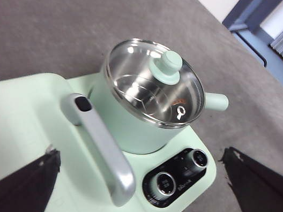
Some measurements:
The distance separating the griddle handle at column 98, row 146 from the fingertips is 6.2 in.
